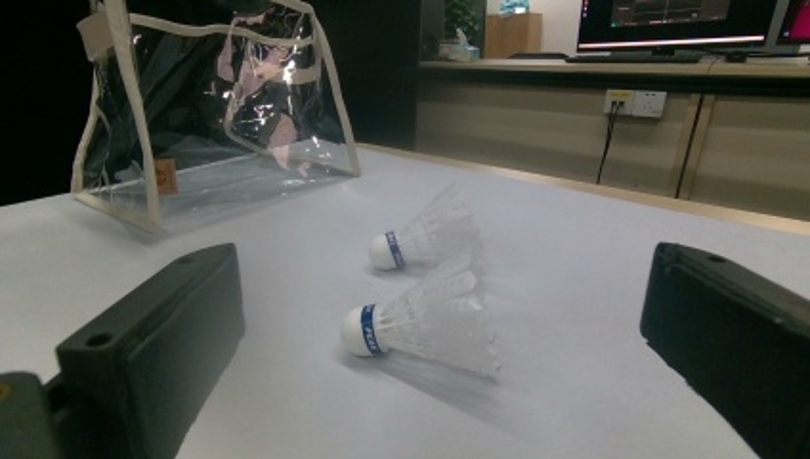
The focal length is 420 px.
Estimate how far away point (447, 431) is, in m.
0.18
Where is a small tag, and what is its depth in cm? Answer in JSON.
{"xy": [165, 163], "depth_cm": 35.7}
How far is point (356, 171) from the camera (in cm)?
51.6
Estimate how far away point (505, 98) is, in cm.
132.2
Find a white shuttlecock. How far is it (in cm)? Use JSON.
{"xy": [436, 236], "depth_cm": 28.4}
